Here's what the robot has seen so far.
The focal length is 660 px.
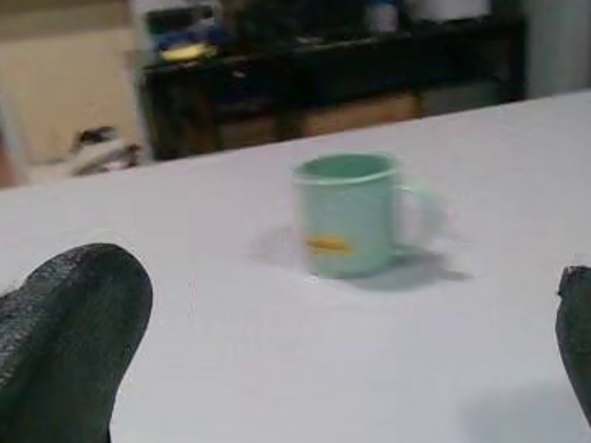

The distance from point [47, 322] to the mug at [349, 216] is 453 mm.
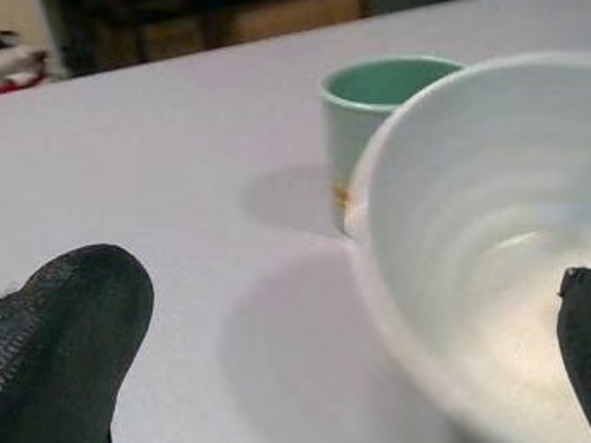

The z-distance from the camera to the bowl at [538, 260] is 257 mm.
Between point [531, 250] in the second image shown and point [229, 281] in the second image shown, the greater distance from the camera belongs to point [229, 281] in the second image shown.
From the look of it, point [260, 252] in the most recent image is 349 mm from the camera.
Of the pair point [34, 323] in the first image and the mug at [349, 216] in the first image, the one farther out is the mug at [349, 216] in the first image.
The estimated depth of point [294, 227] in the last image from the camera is 371 mm.
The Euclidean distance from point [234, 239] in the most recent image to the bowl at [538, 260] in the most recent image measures 166 mm.
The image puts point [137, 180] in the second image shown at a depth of 436 mm.
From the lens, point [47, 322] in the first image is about 73 mm away.
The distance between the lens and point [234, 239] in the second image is 362 mm.
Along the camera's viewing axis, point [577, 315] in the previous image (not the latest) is 94 mm out.
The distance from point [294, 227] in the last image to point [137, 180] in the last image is 126 mm.
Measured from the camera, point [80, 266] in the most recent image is 84 mm away.
